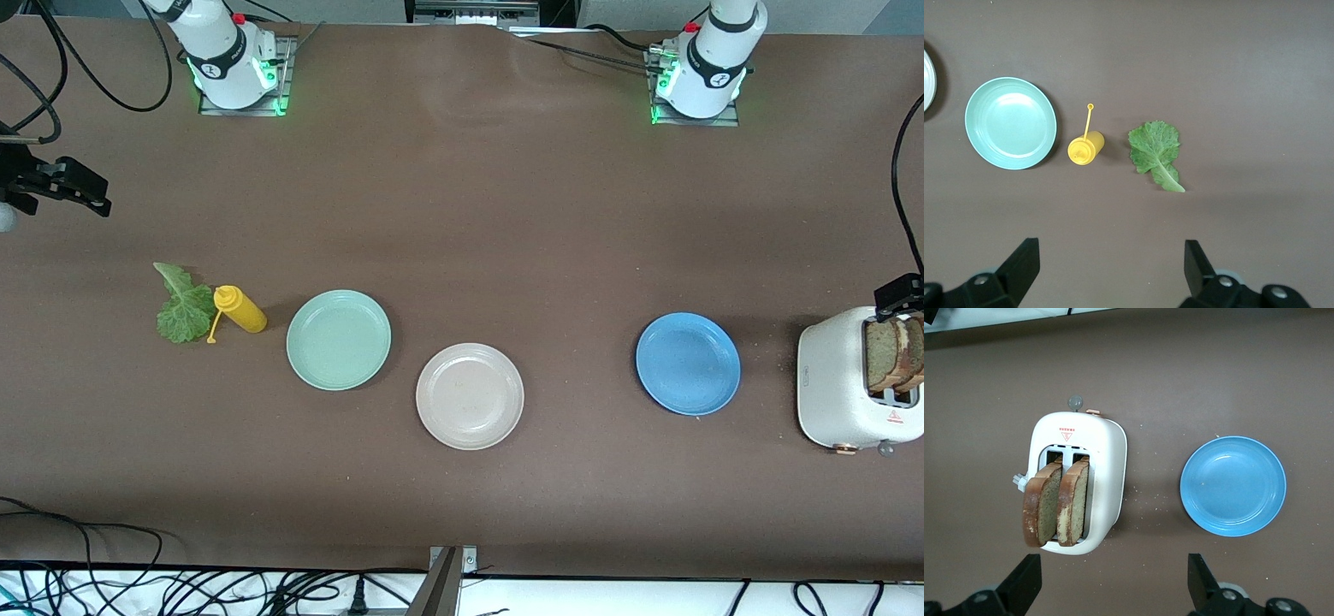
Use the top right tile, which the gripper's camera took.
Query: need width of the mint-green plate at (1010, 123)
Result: Approximately 0.200 m.
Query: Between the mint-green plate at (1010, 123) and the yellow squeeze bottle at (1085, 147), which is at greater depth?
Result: The mint-green plate, by depth.
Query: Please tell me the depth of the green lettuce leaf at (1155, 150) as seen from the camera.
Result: 0.542 m, roughly.
